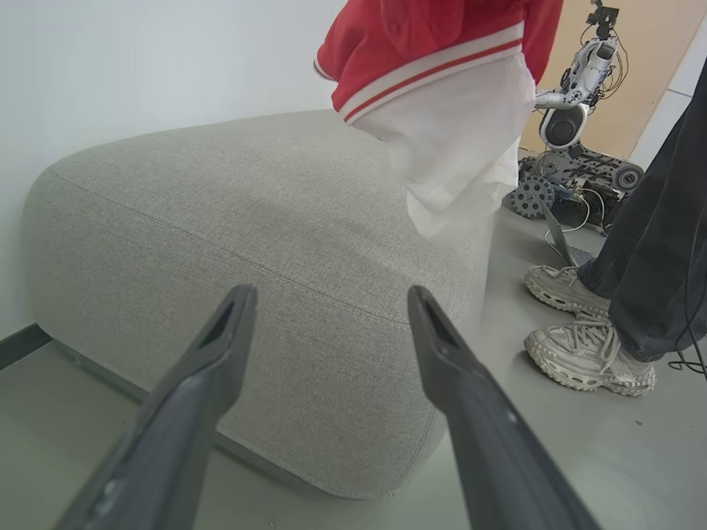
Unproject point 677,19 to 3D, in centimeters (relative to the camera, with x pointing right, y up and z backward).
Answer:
(202.1, 153.2, -239.5)

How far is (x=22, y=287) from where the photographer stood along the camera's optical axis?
485 millimetres

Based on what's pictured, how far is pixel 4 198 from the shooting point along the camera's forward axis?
425 millimetres

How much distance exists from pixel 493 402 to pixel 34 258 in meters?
0.516

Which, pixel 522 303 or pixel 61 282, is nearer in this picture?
pixel 61 282

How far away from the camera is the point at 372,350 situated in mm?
325

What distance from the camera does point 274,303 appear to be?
0.336 m

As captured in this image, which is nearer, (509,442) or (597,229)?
(509,442)

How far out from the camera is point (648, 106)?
2671 mm

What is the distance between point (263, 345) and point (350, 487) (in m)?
0.181

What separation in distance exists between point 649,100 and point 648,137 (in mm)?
260

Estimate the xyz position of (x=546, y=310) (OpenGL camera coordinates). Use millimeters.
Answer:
(532, -128, -1058)

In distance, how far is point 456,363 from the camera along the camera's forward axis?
0.087m

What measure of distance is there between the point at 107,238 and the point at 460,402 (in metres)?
0.399

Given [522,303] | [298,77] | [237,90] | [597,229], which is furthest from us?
[597,229]

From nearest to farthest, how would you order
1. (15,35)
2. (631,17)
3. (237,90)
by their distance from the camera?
(15,35) → (237,90) → (631,17)

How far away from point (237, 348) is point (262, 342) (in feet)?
0.875

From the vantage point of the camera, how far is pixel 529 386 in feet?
2.538

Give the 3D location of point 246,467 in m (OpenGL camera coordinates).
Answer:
(-0.143, -0.274, -0.481)

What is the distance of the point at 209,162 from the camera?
447 mm

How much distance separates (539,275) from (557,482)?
3.879 ft

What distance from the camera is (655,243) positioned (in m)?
0.708

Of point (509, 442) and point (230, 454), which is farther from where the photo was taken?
point (230, 454)
